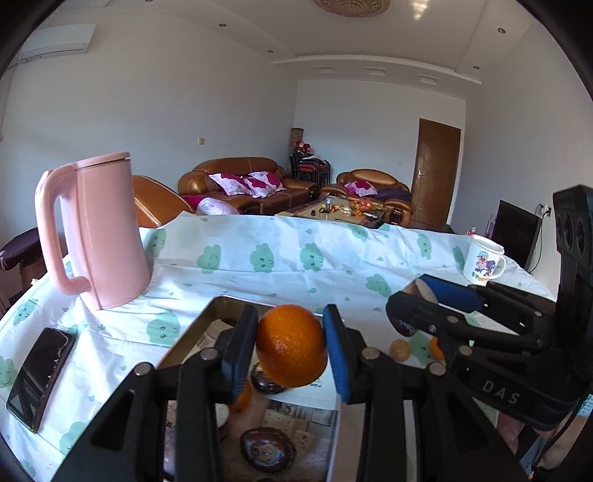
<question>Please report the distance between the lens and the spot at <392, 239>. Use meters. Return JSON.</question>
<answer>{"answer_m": 0.455}</answer>
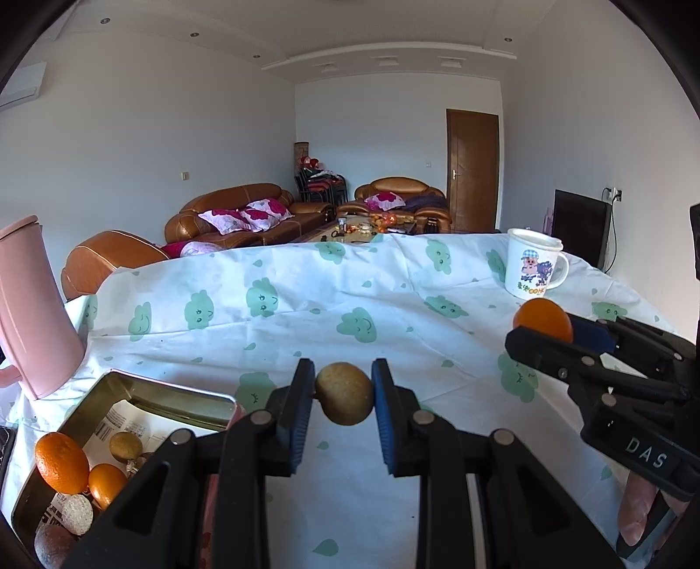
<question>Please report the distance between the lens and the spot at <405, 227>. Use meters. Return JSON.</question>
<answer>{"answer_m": 2.193}</answer>
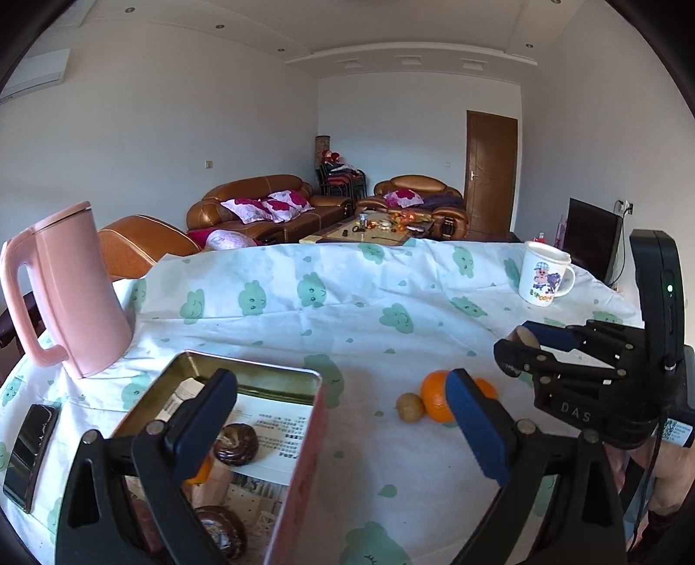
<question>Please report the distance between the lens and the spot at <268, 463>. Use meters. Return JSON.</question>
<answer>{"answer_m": 0.172}</answer>
